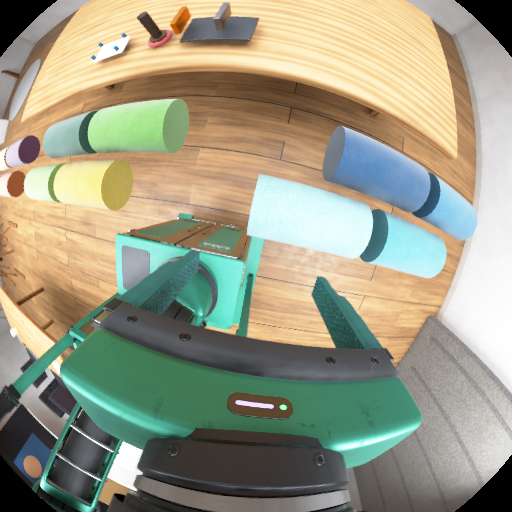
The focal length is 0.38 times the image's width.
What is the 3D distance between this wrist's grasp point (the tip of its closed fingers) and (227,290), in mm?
318

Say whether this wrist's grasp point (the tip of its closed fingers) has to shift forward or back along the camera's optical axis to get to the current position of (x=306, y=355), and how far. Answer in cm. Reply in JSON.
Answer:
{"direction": "back", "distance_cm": 13.8}

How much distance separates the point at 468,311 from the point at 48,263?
15.036 ft

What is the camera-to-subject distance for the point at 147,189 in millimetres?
1174

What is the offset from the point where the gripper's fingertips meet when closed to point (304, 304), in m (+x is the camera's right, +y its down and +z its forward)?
(0.357, 0.339, 1.176)

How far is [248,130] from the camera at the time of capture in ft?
3.47

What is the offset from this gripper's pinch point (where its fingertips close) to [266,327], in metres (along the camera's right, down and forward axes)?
(0.080, 0.537, 1.242)

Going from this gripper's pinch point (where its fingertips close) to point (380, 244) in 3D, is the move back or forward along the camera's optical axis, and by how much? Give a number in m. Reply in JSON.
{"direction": "forward", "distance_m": 0.125}

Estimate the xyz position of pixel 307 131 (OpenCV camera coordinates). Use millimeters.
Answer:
(329, -796, 1044)

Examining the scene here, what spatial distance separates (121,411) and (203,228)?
2.619 ft

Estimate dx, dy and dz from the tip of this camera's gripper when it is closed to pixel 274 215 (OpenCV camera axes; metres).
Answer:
(0.028, -0.085, 0.102)

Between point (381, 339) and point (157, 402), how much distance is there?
205.1cm

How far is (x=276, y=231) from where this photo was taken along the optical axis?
328mm

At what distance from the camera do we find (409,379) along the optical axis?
133.0 cm

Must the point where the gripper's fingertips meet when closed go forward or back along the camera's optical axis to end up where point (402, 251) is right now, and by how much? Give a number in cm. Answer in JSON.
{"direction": "forward", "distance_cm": 11.1}

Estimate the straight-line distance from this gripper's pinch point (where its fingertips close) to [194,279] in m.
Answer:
0.25

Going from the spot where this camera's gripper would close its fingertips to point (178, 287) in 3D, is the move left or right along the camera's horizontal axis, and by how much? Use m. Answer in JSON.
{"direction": "left", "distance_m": 0.065}

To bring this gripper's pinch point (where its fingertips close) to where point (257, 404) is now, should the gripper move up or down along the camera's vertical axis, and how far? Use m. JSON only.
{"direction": "down", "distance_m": 0.022}

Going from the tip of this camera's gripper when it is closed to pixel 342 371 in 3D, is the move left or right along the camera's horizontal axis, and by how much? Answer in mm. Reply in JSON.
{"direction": "right", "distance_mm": 32}

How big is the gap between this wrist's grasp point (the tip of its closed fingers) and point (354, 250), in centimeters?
22.3
